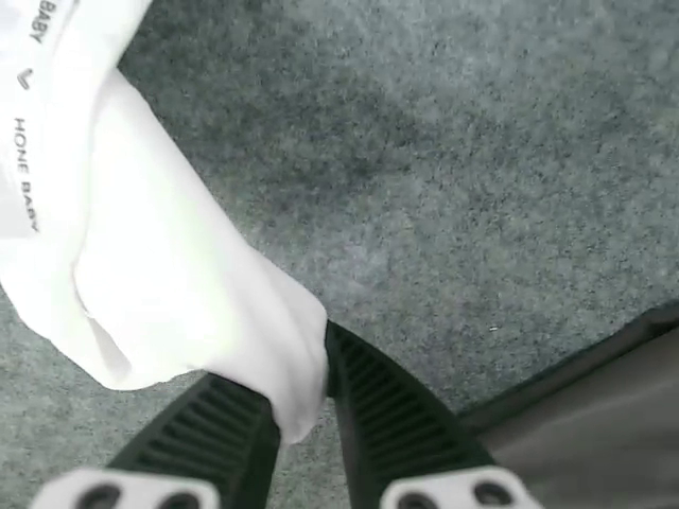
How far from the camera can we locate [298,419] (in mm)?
115

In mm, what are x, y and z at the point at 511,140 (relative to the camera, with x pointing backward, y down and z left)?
(-201, -48, -68)

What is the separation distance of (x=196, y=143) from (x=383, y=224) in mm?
84

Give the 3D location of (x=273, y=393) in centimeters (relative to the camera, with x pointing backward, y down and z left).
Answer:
(-10.7, 3.1, 1.7)

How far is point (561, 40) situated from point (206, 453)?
0.632 ft

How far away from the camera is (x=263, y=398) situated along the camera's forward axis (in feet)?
0.339

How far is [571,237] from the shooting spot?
216 millimetres

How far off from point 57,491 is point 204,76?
0.157 metres

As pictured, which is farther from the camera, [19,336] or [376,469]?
[19,336]

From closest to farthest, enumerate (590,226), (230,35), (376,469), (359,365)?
(376,469)
(359,365)
(230,35)
(590,226)

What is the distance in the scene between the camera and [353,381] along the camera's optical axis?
107 millimetres

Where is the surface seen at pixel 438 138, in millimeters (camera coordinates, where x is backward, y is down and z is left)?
(-199, -48, -37)

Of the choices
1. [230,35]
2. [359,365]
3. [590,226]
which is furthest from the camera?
[590,226]

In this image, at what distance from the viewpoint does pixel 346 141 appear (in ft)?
0.647

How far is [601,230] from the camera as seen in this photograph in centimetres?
21.6

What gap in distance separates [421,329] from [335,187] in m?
0.079

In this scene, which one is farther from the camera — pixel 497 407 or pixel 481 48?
pixel 497 407

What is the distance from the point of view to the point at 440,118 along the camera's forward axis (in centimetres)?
19.6

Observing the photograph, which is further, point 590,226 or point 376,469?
point 590,226

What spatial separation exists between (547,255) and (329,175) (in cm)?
10.5

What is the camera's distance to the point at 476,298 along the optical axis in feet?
0.729

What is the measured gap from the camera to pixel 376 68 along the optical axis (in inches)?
7.44

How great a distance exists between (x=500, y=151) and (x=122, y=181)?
0.151m
